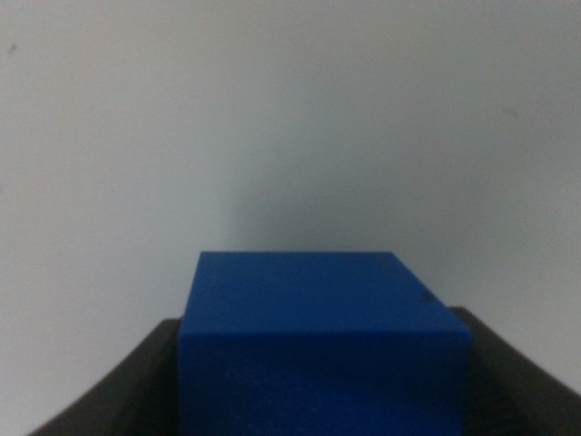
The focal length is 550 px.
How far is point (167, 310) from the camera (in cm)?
17.7
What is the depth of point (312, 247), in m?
0.177
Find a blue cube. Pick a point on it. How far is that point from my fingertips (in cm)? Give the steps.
Where the fingertips would meet: pixel (317, 352), depth ≈ 11.9 cm
Blue cube: pixel (324, 344), depth ≈ 10.0 cm
Ahead = object depth - fingertip depth = 10.0 - 11.9 = -1.9 cm
Right of the fingertips ≈ 0.1 cm
Down from the fingertips ≈ -0.6 cm
Total distance = √(ahead² + right² + down²) = √((-1.9)² + 0.1² + (-0.6)²) = 2.0 cm
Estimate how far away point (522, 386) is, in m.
0.085
